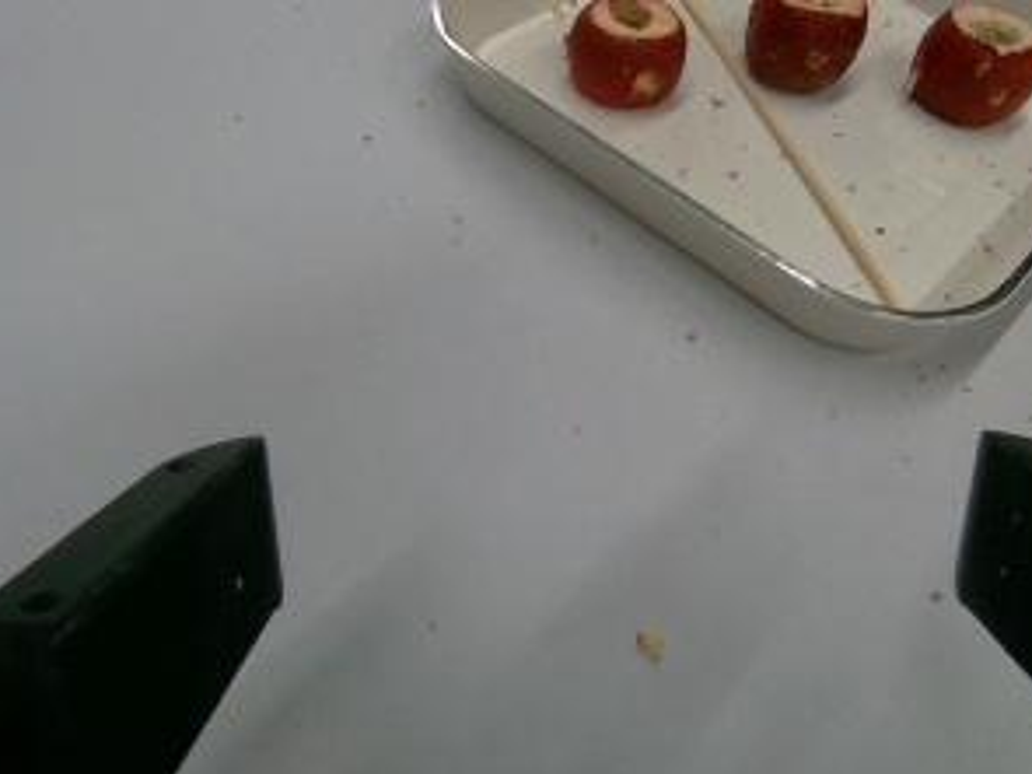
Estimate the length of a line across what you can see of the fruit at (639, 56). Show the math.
Actual span ≈ 2.8 cm
Edges: (568, 56), (683, 56)
Apparent span = 683 - 568 = 115 px
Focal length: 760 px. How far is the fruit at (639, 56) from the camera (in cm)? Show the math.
Depth = focal length × actual span / apparent span = 760 × 2.8 / 115 = 18.5 cm
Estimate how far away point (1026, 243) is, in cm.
17.5
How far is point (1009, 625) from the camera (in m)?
0.085
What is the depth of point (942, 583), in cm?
13.0
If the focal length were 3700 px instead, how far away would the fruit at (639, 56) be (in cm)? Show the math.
Depth = focal length × actual span / apparent span = 3700 × 2.8 / 115 = 90.1 cm
